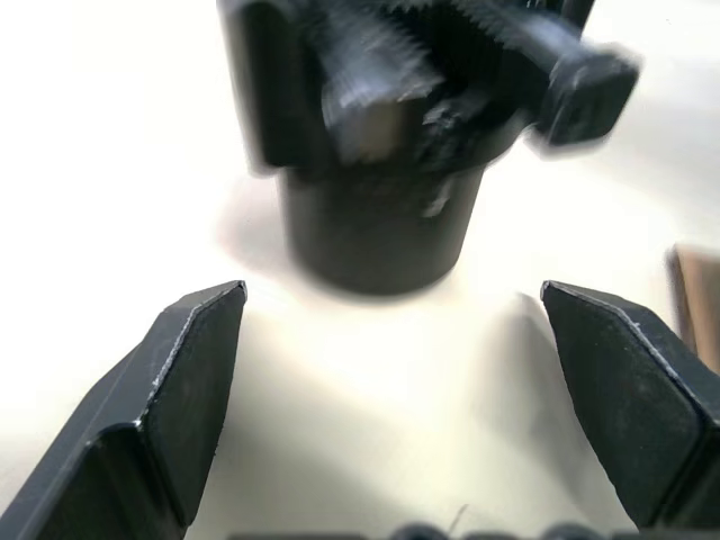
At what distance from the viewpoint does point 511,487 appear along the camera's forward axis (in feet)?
0.269

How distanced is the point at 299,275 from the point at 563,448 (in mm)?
71

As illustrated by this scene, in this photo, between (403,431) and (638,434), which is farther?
(403,431)

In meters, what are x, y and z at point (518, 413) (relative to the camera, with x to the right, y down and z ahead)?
(0.033, 0.030, 0.092)

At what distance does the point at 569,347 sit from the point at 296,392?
0.056 metres

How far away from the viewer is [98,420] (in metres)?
0.057

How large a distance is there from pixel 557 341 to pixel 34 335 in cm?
11.8

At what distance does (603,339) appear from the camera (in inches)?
3.00

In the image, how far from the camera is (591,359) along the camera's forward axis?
8.0cm

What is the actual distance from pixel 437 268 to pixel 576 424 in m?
0.045

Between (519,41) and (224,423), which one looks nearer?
(519,41)

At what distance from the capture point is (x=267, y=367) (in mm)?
97

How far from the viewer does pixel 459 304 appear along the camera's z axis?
0.109 m

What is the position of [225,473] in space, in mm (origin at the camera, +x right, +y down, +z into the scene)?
(-25, 38, 83)

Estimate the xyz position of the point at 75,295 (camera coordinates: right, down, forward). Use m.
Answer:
(-0.069, 0.007, 0.108)

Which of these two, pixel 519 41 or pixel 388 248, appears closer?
pixel 519 41

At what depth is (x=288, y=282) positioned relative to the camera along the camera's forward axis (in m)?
0.113

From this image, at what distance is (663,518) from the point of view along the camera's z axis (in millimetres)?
62

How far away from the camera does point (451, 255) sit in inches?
4.40

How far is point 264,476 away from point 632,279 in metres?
0.102

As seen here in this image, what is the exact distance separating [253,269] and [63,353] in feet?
0.151
